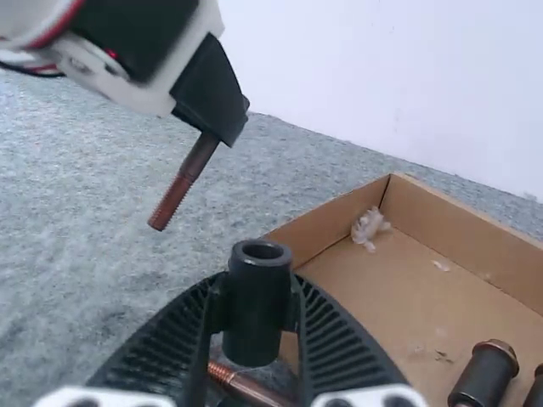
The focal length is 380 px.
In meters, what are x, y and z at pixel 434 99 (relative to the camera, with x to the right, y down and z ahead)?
(0.169, -0.107, 0.394)

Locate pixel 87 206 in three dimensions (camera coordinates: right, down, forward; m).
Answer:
(-0.129, 0.002, 0.273)

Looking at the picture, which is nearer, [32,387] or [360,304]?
[32,387]

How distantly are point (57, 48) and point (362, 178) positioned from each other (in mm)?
317

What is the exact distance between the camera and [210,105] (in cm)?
13.2

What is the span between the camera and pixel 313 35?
1.429 feet

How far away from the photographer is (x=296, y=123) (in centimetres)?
49.6

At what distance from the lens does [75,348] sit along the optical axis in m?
0.177

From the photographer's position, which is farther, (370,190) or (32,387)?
(370,190)

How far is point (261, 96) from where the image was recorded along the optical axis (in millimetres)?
507

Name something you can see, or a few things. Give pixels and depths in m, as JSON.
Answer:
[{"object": "black sleeve", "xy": [257, 317], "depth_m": 0.113}]

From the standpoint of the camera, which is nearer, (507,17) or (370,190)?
(370,190)

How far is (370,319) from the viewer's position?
0.686ft

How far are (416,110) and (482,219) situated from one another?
0.658ft

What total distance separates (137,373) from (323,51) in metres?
0.424

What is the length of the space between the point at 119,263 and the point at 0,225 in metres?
0.087

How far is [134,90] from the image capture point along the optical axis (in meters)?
0.108

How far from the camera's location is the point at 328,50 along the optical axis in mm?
434
